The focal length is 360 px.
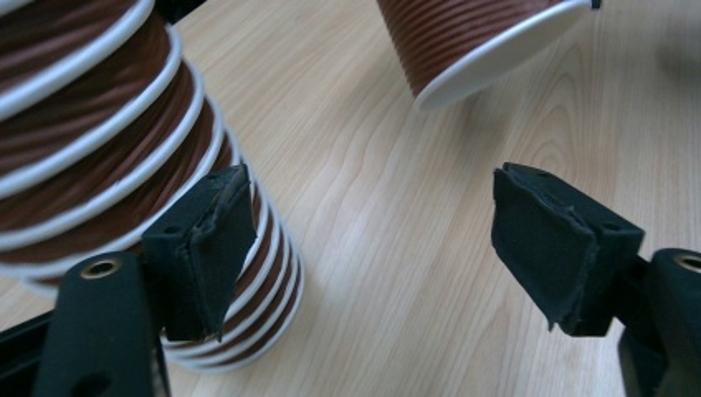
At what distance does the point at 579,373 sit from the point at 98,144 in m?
0.19

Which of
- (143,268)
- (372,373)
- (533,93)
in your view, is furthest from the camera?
(533,93)

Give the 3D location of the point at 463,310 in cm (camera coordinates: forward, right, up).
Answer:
(17.4, 5.5, -5.4)

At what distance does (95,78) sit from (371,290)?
0.15 m

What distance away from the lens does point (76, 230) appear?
94 mm

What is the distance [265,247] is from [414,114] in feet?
0.56

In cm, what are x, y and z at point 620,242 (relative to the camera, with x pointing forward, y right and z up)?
(6.6, 5.0, -0.8)

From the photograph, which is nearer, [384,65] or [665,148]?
[665,148]

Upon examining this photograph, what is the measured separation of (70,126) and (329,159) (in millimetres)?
184

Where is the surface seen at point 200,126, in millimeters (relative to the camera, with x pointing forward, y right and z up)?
(113, -47, 23)

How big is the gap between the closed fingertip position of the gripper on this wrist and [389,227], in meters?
0.10

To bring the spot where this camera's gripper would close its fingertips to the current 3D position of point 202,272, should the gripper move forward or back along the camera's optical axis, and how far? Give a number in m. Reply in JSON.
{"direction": "back", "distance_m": 0.041}

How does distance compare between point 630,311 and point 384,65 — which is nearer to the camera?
point 630,311

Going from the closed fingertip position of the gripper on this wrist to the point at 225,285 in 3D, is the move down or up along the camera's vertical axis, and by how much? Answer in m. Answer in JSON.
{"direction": "down", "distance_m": 0.018}

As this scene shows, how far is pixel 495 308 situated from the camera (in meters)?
0.17

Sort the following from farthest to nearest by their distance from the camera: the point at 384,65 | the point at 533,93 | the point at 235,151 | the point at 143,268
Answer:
the point at 384,65 → the point at 533,93 → the point at 235,151 → the point at 143,268

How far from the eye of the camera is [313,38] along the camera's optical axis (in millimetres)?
381

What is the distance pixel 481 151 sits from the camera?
237mm

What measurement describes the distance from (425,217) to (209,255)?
157 mm

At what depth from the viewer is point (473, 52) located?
14.9cm

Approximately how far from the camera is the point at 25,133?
0.08m

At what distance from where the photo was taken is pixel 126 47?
0.280 ft

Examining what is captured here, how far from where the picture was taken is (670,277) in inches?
2.38

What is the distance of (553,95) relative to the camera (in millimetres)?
259

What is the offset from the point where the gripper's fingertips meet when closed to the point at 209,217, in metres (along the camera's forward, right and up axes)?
(-0.035, -0.040, -0.002)

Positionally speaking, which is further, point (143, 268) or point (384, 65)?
point (384, 65)

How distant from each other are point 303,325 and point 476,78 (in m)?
0.15
